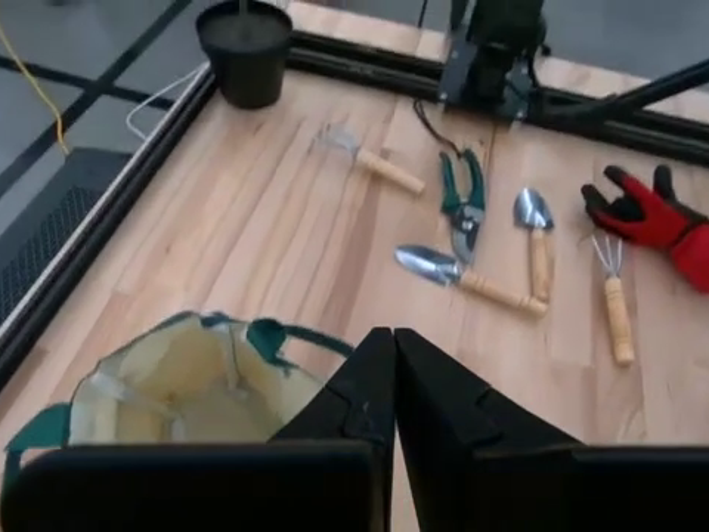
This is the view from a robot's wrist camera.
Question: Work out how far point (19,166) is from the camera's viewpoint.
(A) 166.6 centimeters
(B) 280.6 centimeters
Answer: (A)

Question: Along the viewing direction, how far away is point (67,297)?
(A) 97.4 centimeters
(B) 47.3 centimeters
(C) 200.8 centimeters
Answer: (B)

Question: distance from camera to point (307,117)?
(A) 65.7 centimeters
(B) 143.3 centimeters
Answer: (A)

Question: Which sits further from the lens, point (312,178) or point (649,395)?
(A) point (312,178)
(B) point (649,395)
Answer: (A)

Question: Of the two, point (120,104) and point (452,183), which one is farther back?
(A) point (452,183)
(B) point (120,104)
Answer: (B)

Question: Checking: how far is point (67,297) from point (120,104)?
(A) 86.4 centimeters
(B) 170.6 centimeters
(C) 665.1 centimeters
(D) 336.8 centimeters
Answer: (B)

